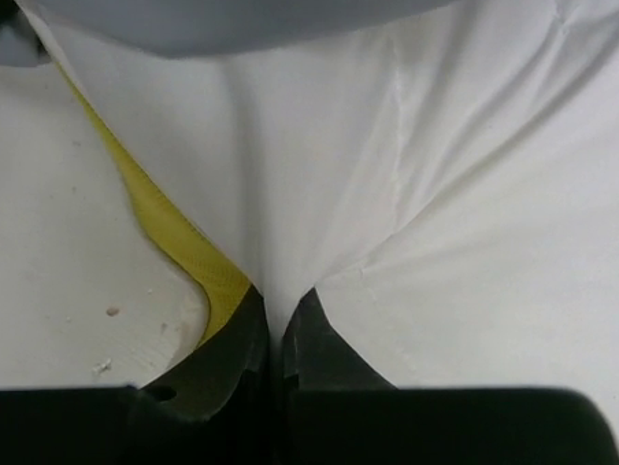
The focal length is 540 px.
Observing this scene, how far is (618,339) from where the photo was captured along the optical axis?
0.268 metres

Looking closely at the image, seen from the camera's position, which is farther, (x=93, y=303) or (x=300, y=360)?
(x=93, y=303)

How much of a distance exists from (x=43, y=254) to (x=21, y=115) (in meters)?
0.063

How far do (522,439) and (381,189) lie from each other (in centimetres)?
20.4

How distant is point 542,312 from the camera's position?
0.267 m

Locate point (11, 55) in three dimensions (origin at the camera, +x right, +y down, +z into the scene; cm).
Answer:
(-13.0, -7.7, 23.1)

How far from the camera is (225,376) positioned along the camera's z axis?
0.082m

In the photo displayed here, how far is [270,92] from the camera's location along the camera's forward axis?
0.702ft

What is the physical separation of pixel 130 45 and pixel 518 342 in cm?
22.1

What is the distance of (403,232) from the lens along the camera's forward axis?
0.831ft

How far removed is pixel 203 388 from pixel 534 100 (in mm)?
232

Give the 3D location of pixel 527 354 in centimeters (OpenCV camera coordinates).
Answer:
(10.7, 5.9, 26.5)

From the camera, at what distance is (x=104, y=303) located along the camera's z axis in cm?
24.8

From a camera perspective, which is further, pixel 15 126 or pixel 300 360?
pixel 15 126

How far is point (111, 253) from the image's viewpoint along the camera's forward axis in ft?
0.809

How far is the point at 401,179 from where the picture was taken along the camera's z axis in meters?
0.240

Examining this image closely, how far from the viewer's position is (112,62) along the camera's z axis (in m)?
0.211

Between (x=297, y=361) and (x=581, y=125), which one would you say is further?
(x=581, y=125)

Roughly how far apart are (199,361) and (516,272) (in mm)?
214

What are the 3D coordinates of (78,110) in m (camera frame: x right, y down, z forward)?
(-0.104, -0.055, 0.241)

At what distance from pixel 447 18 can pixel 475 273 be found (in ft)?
0.395
